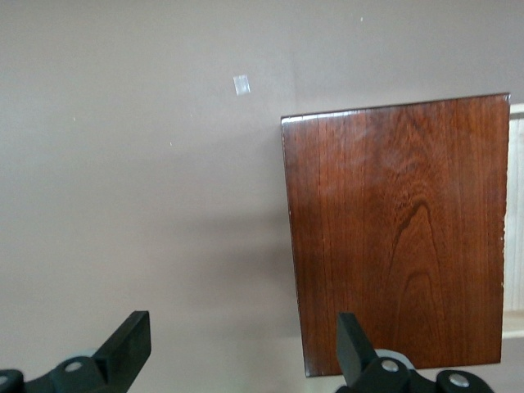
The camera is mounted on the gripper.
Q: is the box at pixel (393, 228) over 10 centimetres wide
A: yes
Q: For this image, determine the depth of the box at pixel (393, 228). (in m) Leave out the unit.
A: 0.38
